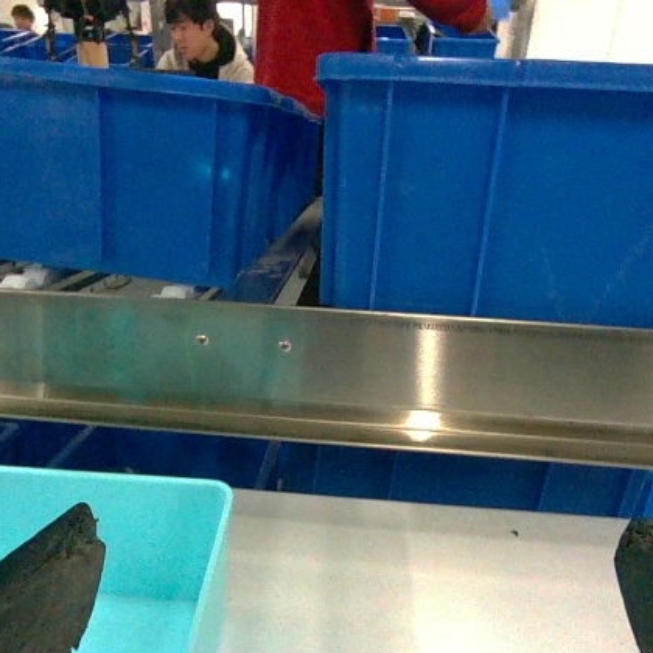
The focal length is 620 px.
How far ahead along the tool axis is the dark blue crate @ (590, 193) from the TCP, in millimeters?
303mm.
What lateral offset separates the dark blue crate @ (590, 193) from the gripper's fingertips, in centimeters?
Right 15.8cm.
